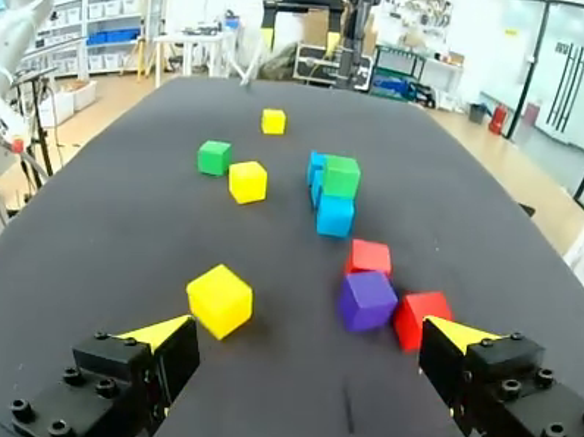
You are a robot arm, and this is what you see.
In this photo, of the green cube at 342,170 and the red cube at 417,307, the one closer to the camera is the red cube.
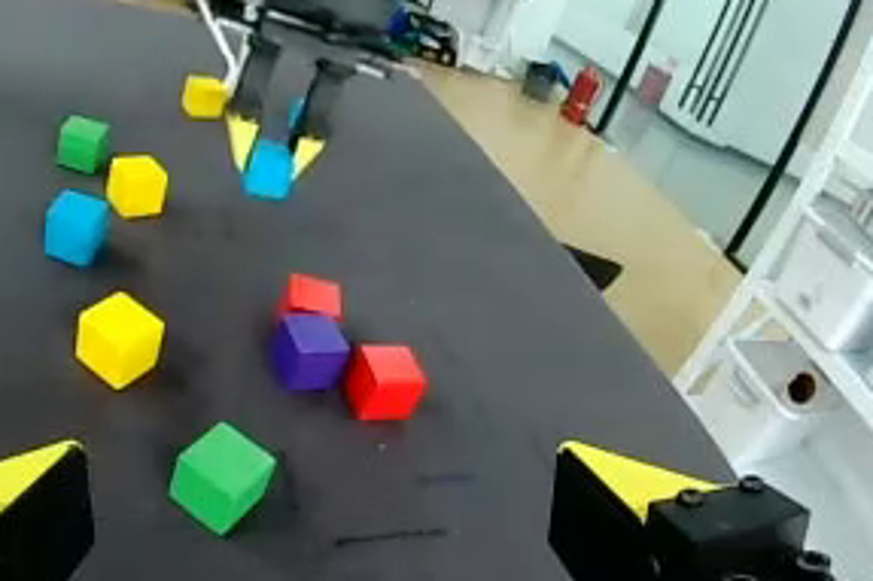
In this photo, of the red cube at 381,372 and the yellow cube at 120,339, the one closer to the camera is the yellow cube.
